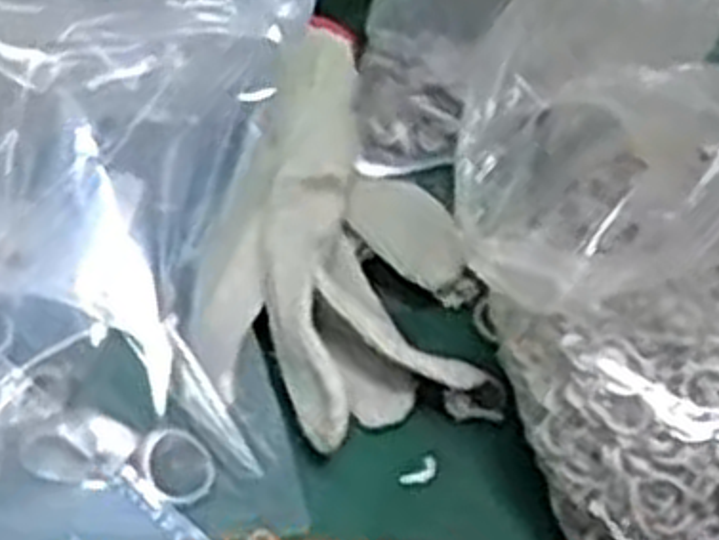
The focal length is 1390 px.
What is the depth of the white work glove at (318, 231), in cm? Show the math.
Opposite edges: (293, 41), (398, 423)
True size ~ 15.7 cm
Size in the image = sqrt((398 - 293)**2 + (423 - 41)**2) = 396 px
Depth = focal length * true size / size in the image = 1390 * 15.7 / 396 = 55.1 cm
